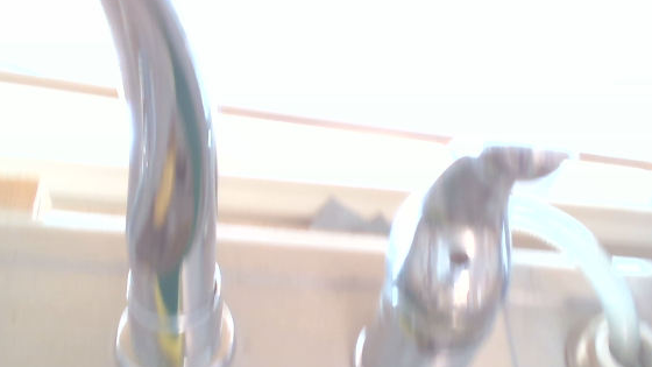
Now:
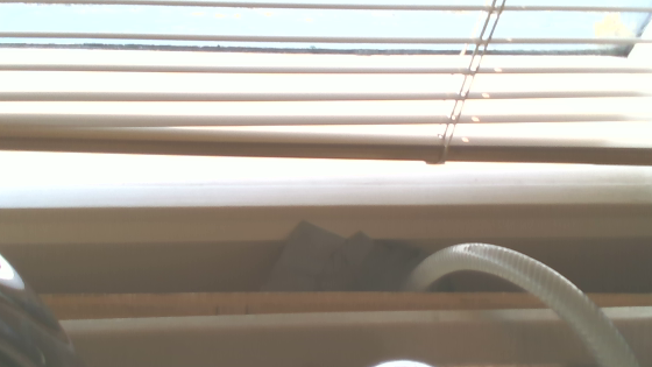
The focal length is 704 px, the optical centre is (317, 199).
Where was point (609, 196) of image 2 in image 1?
[600, 201]
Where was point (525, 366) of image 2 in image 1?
[531, 298]
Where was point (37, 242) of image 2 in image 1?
[96, 192]
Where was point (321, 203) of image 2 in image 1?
[350, 182]
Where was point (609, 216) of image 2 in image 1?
[599, 219]
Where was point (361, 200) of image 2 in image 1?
[384, 183]
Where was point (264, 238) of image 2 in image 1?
[296, 209]
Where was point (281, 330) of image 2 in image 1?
[329, 249]
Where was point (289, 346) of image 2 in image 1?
[336, 262]
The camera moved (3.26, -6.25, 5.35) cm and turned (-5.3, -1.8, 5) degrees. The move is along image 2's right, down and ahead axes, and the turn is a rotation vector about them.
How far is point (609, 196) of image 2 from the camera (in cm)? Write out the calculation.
Same point in image 1: (600, 201)
Lens distortion: small
Without the rotation = (600, 201) rotated by (5.3, 1.8, -5) degrees = (624, 109)
Disparity in y = 109 − 196 = -87 px
Pixels from centre = 109 − 199 = -90 px
Depth = (focal length × move down − pixels from centre × move ahead) / disparity = (704 × (-6.25) − (-90) × 5.35) / (-87) = (-4400 − (-481.5)) / (-87) = -3918.5 / (-87) = 45.0 cm
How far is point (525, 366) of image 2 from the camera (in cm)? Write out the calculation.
Same point in image 1: (531, 298)
Lens distortion: small
Without the rotation = (531, 298) rotated by (5.3, 1.8, -5) degrees = (559, 213)
Disparity in y = 213 − 366 = -153 px
Pixels from centre = 213 − 199 = 14 px
Depth = (focal length × move down − pixels from centre × move ahead) / disparity = (704 × (-6.25) − 14 × 5.35) / (-153) = (-4400 − 74.9) / (-153) = -4474.9 / (-153) = 29.2 cm
